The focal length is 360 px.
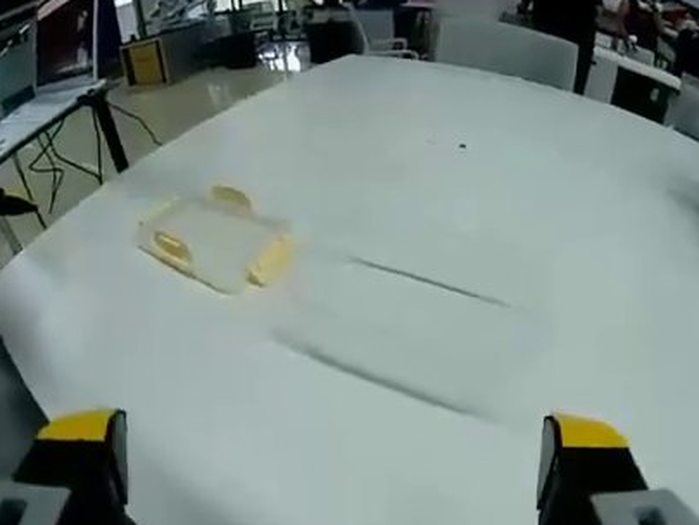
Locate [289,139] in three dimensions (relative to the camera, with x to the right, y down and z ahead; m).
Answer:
(-0.097, -0.200, 0.563)

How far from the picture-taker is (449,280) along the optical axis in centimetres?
32.2

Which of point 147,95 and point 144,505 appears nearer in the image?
point 144,505

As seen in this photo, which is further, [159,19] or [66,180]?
[159,19]

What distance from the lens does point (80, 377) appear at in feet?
0.80

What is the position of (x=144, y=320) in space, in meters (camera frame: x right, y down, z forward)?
(-0.188, 0.056, 0.296)

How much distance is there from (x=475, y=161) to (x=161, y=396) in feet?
1.57

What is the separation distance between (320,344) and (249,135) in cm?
44.2

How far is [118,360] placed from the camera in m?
0.26

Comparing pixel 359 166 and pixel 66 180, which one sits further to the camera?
pixel 66 180

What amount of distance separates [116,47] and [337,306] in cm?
585.2

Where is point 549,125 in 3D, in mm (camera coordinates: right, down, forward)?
(401, -265, 606)

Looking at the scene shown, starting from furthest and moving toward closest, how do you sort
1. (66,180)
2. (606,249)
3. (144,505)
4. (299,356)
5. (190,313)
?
(66,180) > (606,249) > (190,313) > (299,356) > (144,505)

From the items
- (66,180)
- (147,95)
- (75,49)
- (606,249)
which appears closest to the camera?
(606,249)

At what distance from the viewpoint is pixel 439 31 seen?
3.116ft

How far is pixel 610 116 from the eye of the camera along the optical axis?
26.84 inches

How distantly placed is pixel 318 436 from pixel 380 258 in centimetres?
18.0

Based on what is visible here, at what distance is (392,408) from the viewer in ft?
0.78

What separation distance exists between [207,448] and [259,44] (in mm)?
5143

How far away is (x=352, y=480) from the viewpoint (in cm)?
20.0

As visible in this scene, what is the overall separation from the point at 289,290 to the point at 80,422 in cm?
24.4

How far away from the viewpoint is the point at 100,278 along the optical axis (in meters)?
0.33

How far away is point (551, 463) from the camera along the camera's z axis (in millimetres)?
78
